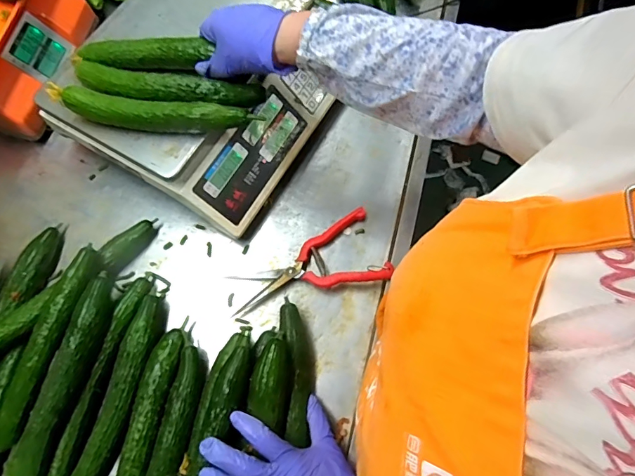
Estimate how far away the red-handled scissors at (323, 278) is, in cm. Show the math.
Opposite edges: (225, 278), (364, 208)
Actual size parallel to the image plane ≈ 20.6 cm
Apparent size = √((364 - 225)² + (278 - 208)²) = 156 px
Focal length ≈ 420 px
Distance = focal length · actual size / apparent size = 420 · 20.6 / 156 = 55.5 cm
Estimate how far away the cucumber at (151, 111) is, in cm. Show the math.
Opposite edges: (47, 92), (258, 118)
Actual size parallel to the image plane ≈ 24.3 cm
Apparent size = √((258 - 47)² + (118 - 92)²) = 213 px
Distance = focal length · actual size / apparent size = 420 · 24.3 / 213 = 47.9 cm
